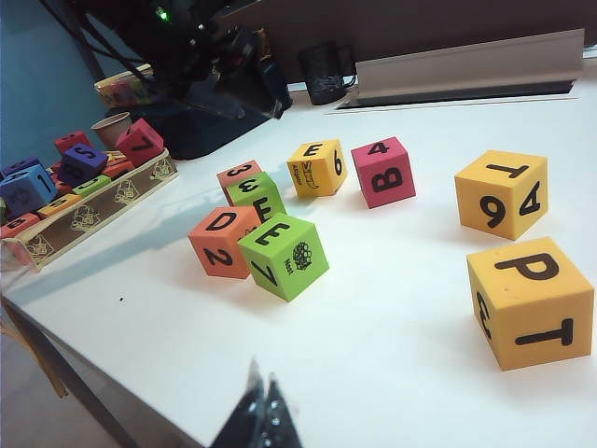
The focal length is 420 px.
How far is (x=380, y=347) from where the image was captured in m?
0.291

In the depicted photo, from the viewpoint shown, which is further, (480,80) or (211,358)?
(480,80)

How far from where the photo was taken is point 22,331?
0.596 meters

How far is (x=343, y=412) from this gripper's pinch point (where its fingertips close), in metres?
0.183

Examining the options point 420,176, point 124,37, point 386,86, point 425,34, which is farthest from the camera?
point 386,86

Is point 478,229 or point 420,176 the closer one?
point 478,229

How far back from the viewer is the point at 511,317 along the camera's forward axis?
0.753ft

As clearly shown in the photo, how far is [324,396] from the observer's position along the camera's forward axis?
27.1 cm

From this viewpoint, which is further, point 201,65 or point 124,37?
point 201,65

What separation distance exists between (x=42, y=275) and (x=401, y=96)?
0.611m

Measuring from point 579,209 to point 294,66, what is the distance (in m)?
0.717

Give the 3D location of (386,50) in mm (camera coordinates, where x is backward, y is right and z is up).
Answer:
(-788, 153, 318)

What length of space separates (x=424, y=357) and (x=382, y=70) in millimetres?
623

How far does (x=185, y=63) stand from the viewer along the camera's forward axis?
383 millimetres

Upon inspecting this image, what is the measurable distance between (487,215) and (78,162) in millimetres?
600

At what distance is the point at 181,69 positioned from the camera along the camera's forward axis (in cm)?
38.8

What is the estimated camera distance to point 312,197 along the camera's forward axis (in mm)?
511

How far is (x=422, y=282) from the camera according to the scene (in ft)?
1.089

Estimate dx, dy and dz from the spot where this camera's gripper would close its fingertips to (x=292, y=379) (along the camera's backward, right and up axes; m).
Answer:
(-0.195, 0.001, -0.070)

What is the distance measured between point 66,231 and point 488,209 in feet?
1.770

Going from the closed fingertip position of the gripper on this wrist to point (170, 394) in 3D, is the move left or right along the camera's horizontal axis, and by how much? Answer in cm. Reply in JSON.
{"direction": "left", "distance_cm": 8.9}

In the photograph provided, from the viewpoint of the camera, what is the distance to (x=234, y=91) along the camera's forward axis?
385mm

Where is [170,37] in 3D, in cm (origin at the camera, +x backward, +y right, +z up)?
(-36.6, -11.5, 15.8)

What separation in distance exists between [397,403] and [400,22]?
681 millimetres

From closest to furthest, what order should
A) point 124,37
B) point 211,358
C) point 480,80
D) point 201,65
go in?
1. point 211,358
2. point 124,37
3. point 201,65
4. point 480,80

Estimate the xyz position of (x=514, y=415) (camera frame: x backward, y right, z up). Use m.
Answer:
(-0.226, 0.112, -0.103)

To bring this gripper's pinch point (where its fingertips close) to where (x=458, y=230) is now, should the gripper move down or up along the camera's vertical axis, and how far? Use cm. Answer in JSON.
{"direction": "up", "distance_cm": 3.1}
